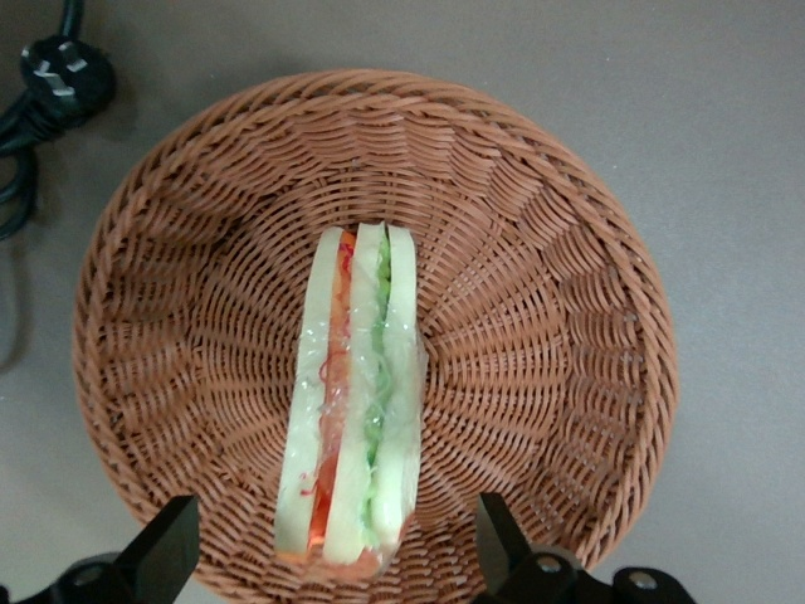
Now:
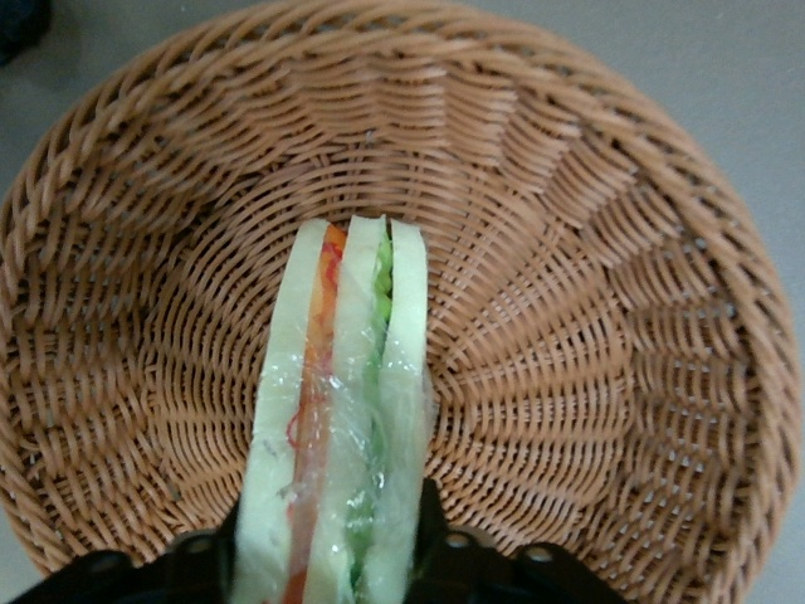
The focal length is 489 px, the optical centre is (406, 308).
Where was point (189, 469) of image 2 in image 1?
[230, 428]
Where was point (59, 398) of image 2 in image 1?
[133, 372]
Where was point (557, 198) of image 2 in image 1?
[496, 200]
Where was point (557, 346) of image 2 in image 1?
[506, 312]
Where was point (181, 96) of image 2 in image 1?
[220, 144]
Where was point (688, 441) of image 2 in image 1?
[607, 379]
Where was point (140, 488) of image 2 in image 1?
[193, 444]
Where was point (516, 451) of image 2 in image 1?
[481, 395]
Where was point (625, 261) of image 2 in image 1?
[550, 243]
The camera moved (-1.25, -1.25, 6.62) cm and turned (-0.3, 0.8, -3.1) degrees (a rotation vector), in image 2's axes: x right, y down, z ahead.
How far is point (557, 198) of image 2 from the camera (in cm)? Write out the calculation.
Match in image 1: (496, 200)
Lens distortion: small
Without the rotation = (496, 200) rotated by (0.3, -0.8, 3.1) degrees = (495, 202)
Parallax in x = 495 − 557 = -62 px
Pixels from centre = 495 − 406 = 89 px
Depth = (focal length × move right − pixels from centre × move ahead) ÷ parallax = (489 × (-1.25) − 89 × 6.62) ÷ (-62) = (-611.25 − 589.18) ÷ (-62) = -1200.43 ÷ (-62) = 19.4 cm
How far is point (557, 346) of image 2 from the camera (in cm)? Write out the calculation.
Match in image 1: (506, 312)
Lens distortion: small
Without the rotation = (506, 312) rotated by (0.3, -0.8, 3.1) degrees = (499, 315)
Parallax in x = 499 − 557 = -58 px
Pixels from centre = 499 − 406 = 93 px
Depth = (focal length × move right − pixels from centre × move ahead) ÷ parallax = (489 × (-1.25) − 93 × 6.62) ÷ (-58) = (-611.25 − 615.66) ÷ (-58) = -1226.91 ÷ (-58) = 21.2 cm
